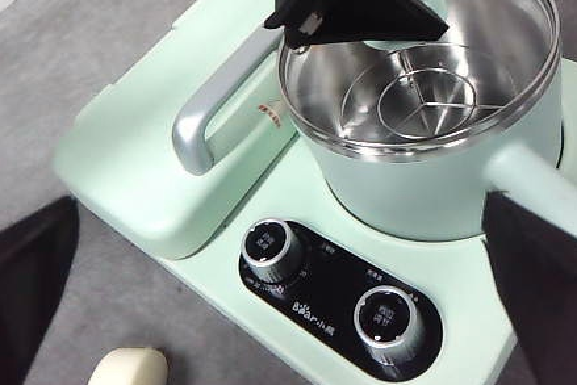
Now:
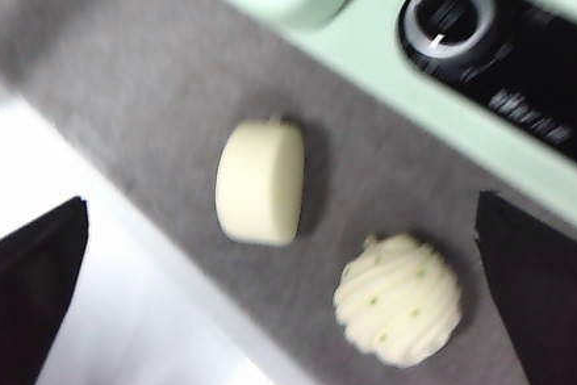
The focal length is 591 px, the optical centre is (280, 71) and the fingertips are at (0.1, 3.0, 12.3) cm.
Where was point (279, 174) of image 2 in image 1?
[141, 383]
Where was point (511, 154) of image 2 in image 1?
[300, 348]
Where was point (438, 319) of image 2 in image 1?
out of view
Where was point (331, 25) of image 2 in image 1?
[195, 255]
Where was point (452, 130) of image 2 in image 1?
[267, 334]
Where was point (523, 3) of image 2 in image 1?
[319, 239]
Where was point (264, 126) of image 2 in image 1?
[136, 349]
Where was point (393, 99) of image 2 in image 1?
[229, 310]
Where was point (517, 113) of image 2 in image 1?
[305, 317]
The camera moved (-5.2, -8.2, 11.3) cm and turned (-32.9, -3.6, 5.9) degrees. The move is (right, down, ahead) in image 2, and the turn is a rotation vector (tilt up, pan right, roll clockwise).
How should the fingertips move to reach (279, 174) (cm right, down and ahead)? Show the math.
Match in image 1: (141, 383)
Lens distortion: small
Without the rotation = (141, 383) rotated by (32.9, 3.6, -5.9) degrees = (206, 27)
Disparity in y = 27 - 174 = -147 px
Pixels from centre = 27 - 71 = -44 px
Depth = (focal length * move down - pixels from centre * move ahead) / disparity = (591 * (-8.2) - (-44) * 11.3) / (-147) = (-4846.2 - (-497.2)) / (-147) = -4349 / (-147) = 29.6 cm
Right of the camera = (x - centre x) * depth / focal length = (279 - 280) * 29.6 / 591 = -0.1 cm
Down from the camera = (y - centre y) * depth / focal length = (174 - 71) * 29.6 / 591 = 5.2 cm
Offset = (right, down, depth) - fingertips = (-0.1, 5.2, 29.6) - (0.1, 3.0, 12.3) = (-0.2, 2.2, 17.3) cm
Would closing now pinch that exact spot? no
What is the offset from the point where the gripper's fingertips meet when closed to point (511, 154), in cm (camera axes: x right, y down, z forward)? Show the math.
Match in image 1: (300, 348)
Lens distortion: small
Without the rotation = (300, 348) rotated by (32.9, 3.6, -5.9) degrees = (344, -14)
Disparity in y = -14 - 154 = -168 px
Pixels from centre = -14 - 71 = -85 px
Depth = (focal length * move down - pixels from centre * move ahead) / disparity = (591 * (-8.2) - (-85) * 11.3) / (-168) = (-4846.2 - (-960.5)) / (-168) = -3885.7 / (-168) = 23.1 cm
Right of the camera = (x - centre x) * depth / focal length = (511 - 280) * 23.1 / 591 = 9.0 cm
Down from the camera = (y - centre y) * depth / focal length = (154 - 71) * 23.1 / 591 = 3.2 cm
Offset = (right, down, depth) - fingertips = (9.0, 3.2, 23.1) - (0.1, 3.0, 12.3) = (8.9, 0.2, 10.8) cm
Would closing now pinch that exact spot? no
